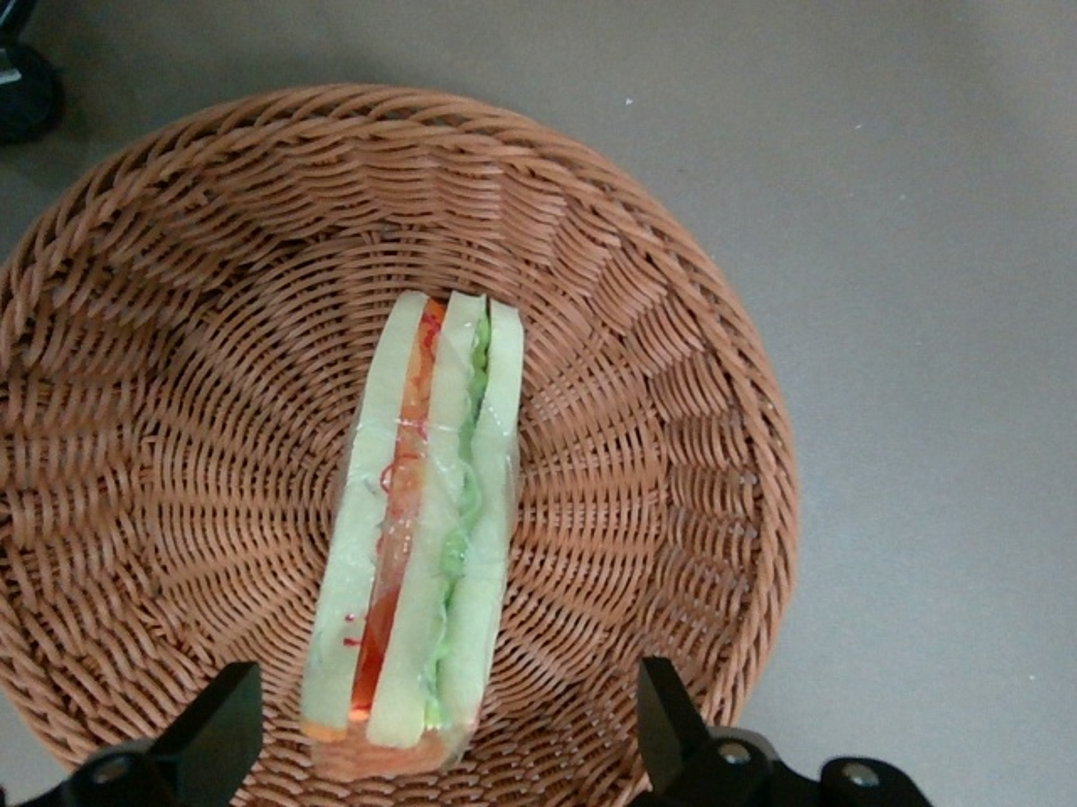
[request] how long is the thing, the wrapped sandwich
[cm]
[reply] 16 cm
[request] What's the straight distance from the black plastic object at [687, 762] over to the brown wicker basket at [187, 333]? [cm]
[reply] 24 cm
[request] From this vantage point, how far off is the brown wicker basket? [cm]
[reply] 25 cm
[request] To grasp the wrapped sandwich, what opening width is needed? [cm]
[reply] 5 cm
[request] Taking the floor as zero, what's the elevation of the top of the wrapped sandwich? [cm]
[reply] 12 cm
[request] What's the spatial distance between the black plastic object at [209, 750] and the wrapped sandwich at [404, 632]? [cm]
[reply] 6 cm
